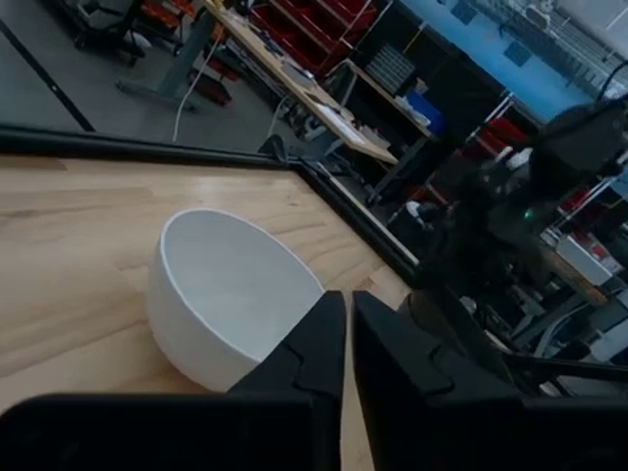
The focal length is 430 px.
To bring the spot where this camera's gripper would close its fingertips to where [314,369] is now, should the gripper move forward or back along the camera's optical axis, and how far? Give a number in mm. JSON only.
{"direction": "back", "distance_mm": 45}

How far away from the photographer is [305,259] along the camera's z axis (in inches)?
21.98

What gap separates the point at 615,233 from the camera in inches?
159.25

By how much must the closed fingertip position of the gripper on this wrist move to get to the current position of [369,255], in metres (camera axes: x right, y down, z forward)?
(0.088, 0.016, 0.640)

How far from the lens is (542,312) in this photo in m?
2.418

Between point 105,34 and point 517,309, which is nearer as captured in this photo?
point 517,309

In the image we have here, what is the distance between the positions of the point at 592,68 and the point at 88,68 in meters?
4.125

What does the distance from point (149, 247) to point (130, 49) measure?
10.799 ft

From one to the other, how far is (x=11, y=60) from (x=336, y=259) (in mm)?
2392

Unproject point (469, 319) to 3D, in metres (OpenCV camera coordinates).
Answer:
(0.160, 0.087, 0.437)

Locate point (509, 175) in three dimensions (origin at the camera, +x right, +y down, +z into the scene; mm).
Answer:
(195, -59, 422)

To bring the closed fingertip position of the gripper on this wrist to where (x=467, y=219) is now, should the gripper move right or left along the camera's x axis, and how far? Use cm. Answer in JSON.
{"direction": "right", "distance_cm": 14.6}

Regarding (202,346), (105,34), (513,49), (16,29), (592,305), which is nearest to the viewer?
(202,346)

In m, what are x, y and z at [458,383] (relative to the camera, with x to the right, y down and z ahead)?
(0.021, 0.021, 0.060)

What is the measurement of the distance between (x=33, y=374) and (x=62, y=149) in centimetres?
22.2

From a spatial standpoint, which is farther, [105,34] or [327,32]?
[327,32]

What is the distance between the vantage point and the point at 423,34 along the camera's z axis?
14.105 feet

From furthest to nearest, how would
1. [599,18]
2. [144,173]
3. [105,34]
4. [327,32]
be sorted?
[327,32], [599,18], [105,34], [144,173]

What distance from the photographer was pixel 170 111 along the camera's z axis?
9.938 ft

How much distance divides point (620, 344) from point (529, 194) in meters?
4.762

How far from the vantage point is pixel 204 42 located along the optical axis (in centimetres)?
301.5

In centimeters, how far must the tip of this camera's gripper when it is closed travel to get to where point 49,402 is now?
8.1

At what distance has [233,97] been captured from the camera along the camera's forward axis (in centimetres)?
430.0

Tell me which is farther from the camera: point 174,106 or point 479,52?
point 479,52

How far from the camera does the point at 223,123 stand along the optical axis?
140.04 inches

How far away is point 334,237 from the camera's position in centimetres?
69.5

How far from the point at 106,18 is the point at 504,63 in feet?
11.406
